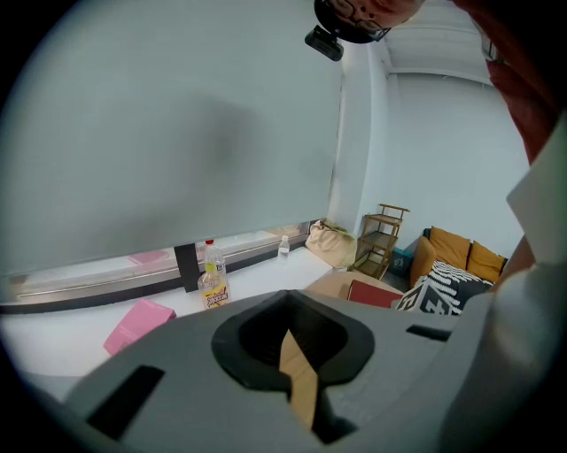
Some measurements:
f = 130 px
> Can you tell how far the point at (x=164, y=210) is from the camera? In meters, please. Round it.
0.30 meters
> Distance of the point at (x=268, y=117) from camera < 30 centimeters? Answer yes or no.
no
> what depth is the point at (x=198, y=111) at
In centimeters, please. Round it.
28 centimeters
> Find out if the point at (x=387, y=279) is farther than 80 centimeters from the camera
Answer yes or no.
yes
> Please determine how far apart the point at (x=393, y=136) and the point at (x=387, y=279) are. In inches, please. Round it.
72 inches
